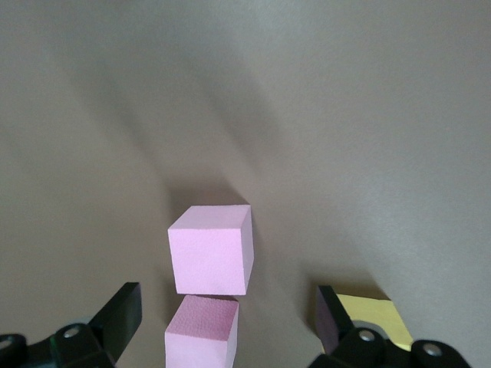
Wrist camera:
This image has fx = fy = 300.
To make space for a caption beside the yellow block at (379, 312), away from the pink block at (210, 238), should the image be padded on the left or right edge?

right

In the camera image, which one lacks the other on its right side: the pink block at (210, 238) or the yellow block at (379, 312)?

the yellow block

